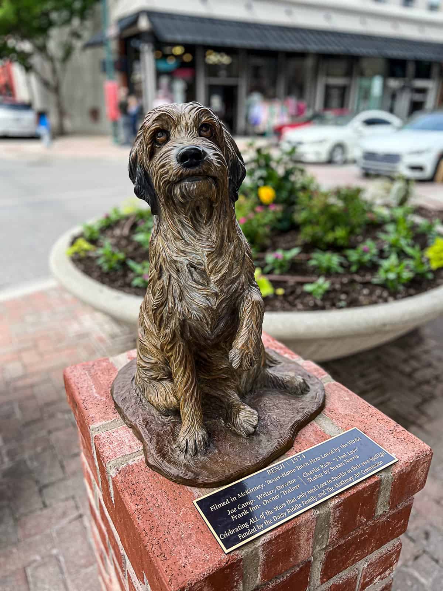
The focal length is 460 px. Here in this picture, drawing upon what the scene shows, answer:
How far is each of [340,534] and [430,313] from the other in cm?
194

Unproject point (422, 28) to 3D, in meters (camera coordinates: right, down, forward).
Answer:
(9.47, -12.57, 21.89)

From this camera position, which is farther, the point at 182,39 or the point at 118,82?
the point at 118,82

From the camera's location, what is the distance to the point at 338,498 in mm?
1466

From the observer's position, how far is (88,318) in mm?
4637

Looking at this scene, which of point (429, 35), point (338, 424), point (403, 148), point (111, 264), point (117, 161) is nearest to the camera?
point (338, 424)

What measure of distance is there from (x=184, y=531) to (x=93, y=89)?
22847 millimetres

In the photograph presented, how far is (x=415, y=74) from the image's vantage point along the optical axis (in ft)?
75.5

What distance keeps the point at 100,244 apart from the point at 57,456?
1974 millimetres

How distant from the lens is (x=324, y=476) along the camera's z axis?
1526 mm

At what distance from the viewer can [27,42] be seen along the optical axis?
22.5m

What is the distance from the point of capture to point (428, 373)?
3.75 m

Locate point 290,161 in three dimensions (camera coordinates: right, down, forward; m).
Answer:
(0.73, -1.42, 4.92)

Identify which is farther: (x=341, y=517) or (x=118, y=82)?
(x=118, y=82)

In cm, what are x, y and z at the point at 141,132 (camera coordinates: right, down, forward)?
(-24, -49, 139)

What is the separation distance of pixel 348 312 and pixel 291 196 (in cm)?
212

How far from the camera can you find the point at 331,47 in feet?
59.5

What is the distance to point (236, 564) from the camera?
1288 millimetres

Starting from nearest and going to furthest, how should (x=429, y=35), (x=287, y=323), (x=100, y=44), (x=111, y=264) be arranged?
(x=287, y=323) < (x=111, y=264) < (x=100, y=44) < (x=429, y=35)

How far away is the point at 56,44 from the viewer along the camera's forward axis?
22.1 m

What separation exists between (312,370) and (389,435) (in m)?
0.49

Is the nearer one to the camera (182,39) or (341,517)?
(341,517)

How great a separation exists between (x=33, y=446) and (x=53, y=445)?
0.40 feet
